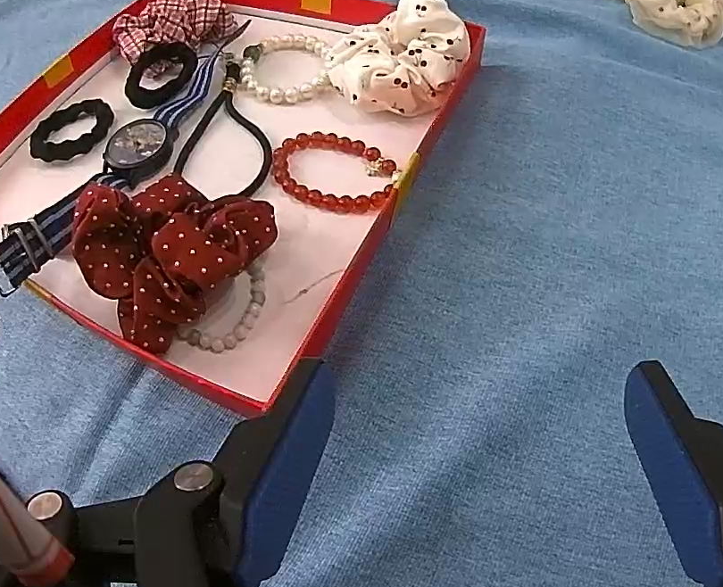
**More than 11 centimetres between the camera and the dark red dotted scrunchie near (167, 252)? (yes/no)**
yes

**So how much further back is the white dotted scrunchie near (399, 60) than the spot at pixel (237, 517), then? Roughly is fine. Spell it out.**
twenty centimetres

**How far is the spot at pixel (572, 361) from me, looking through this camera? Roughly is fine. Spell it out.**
twenty-two centimetres

